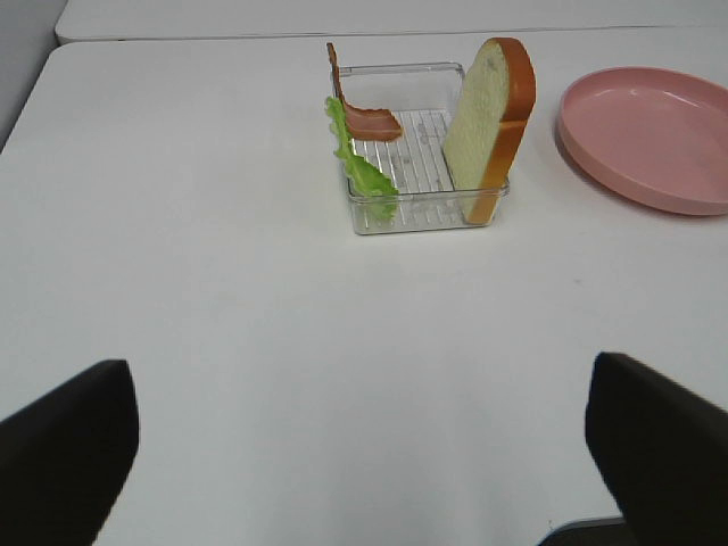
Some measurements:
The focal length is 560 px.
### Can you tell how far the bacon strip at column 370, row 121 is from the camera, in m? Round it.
0.58

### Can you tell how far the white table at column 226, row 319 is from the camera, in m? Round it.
0.42

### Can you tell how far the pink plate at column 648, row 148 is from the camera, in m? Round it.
0.56

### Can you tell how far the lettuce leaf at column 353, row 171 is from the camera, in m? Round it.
0.47

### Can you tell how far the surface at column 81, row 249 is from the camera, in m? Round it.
0.47

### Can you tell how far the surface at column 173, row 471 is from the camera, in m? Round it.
0.35

